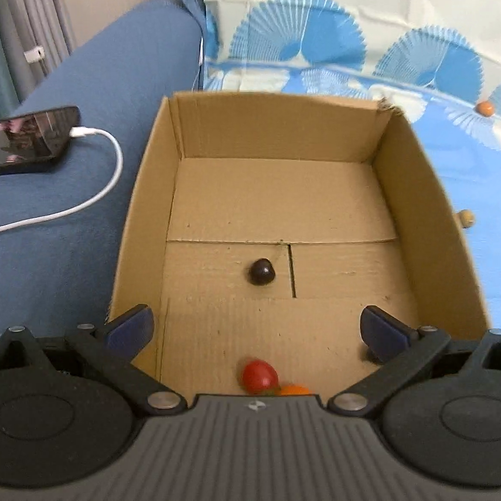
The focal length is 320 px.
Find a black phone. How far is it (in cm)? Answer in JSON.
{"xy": [17, 141], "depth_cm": 21.7}
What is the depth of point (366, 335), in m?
0.12
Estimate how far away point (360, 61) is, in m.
0.54
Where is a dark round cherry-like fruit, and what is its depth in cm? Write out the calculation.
Pixel: (261, 272)
Opposite edges: (248, 272), (275, 272)
Span in the image = 275 - 248 = 27 px
True span ≈ 2.6 cm
Depth = focal length × true span / span in the image = 320 × 2.6 / 27 = 30.8 cm
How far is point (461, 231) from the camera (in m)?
0.24
